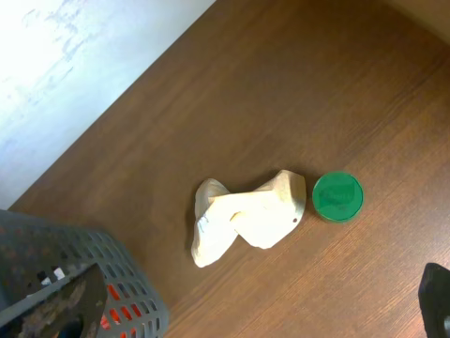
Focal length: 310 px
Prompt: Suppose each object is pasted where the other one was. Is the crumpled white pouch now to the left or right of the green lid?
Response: right

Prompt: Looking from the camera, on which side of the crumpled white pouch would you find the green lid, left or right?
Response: right

